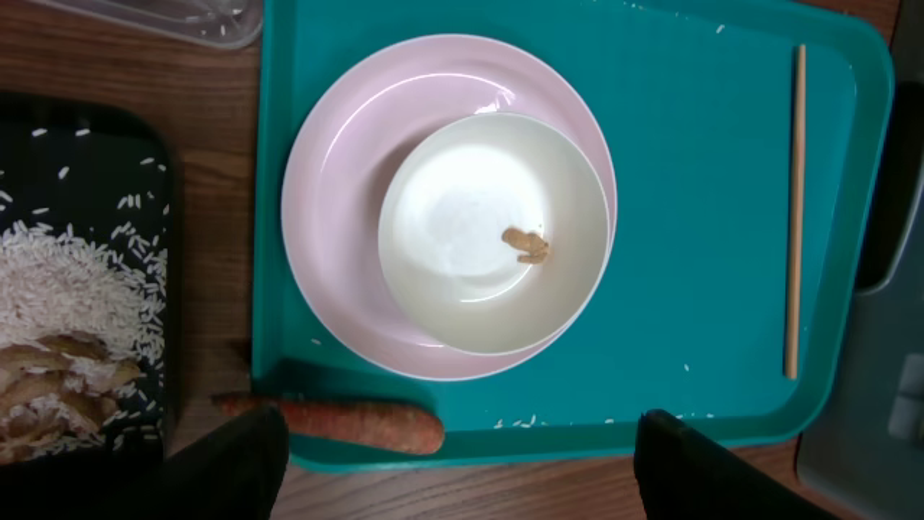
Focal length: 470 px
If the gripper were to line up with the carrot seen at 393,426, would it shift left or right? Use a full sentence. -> In this image, the carrot seen at 393,426 sits on the gripper's left.
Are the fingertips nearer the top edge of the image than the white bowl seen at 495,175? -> No.
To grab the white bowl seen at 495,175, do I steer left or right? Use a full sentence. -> Aligning the TCP with the white bowl seen at 495,175 requires a shift to the right.
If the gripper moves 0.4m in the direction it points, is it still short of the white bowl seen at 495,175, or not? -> No
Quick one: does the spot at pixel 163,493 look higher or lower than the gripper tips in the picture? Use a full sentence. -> The spot at pixel 163,493 is lower in the picture.
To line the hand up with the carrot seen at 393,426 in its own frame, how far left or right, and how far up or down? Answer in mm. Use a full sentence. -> To center the carrot seen at 393,426 on the tool axis, the gripper moves 38mm to the left and 123mm down.
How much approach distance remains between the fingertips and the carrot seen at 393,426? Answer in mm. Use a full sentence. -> The gripper's remaining advance to be level with the carrot seen at 393,426 is 121mm.
